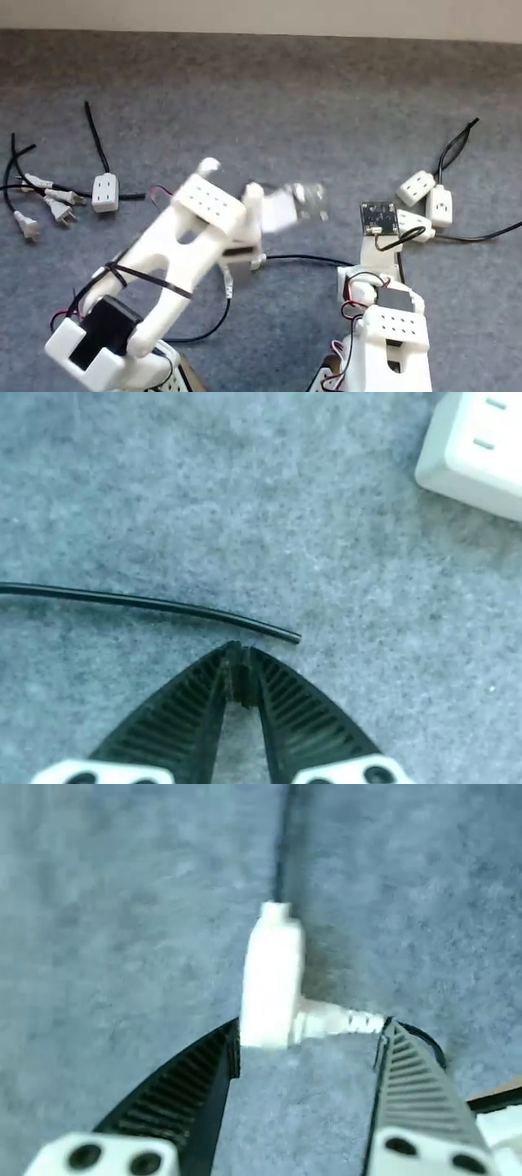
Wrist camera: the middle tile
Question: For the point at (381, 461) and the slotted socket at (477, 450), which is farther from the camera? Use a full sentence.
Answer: In this photo, of the point at (381, 461) and the slotted socket at (477, 450), the more distant one is the point at (381, 461).

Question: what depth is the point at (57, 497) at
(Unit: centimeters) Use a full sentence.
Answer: The distance from the camera to the point at (57, 497) is 14.1 cm.

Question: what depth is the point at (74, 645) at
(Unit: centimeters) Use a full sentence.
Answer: Looking through the camera, the point at (74, 645) is about 14.4 cm away.

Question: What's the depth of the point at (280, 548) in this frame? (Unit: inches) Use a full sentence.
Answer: The point at (280, 548) appears at a camera distance of 5.9 in.

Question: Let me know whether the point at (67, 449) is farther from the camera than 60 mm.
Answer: Yes.

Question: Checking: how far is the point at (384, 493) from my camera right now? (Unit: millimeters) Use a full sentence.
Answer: The range from the camera to the point at (384, 493) is 153 mm.

